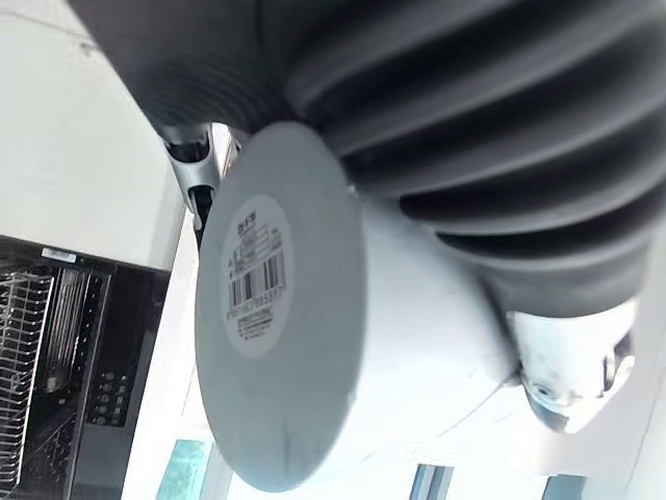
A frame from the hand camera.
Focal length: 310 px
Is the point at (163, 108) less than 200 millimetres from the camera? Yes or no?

yes

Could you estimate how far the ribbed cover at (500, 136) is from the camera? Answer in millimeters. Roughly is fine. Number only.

49

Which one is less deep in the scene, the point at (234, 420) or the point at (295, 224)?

point at (295, 224)

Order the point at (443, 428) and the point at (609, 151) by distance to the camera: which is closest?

point at (609, 151)

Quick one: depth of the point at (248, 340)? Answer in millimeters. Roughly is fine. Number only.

86

